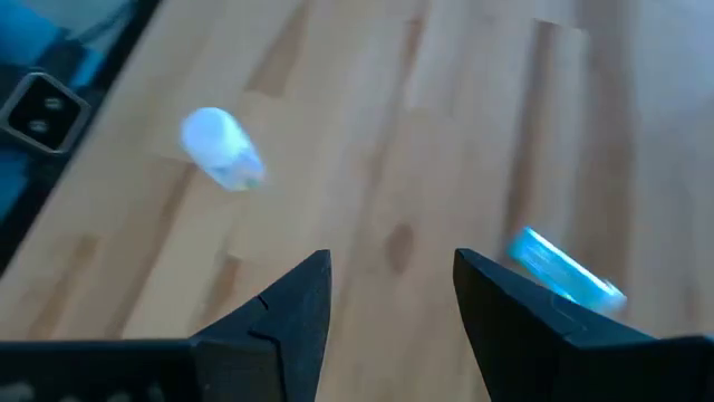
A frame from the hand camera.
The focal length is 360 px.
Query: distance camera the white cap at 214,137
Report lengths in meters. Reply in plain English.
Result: The white cap at 214,137 is at a depth of 0.203 m.
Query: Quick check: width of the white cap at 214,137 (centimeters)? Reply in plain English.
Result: A gripper closing on the white cap at 214,137 needs an opening of about 3.2 cm.
